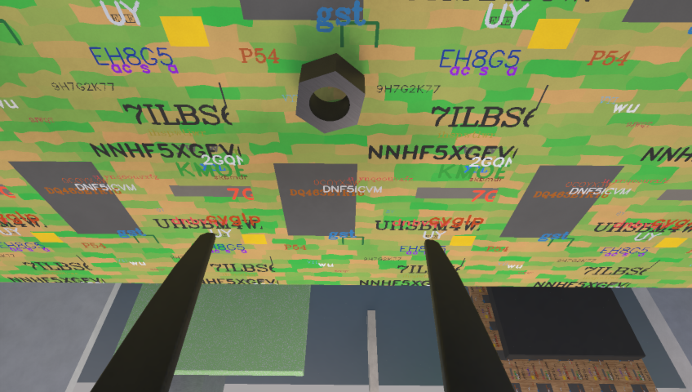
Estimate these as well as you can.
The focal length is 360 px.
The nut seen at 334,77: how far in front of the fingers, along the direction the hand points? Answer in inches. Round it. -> Approximately 4 in.
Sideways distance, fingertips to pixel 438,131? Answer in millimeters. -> Right: 73 mm.
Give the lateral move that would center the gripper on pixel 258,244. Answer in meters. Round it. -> Left: 0.08 m.
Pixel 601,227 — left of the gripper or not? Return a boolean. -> False
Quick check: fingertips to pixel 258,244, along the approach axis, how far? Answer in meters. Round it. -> Approximately 0.12 m.
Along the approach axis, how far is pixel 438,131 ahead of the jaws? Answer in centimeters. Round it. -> Approximately 12 cm.
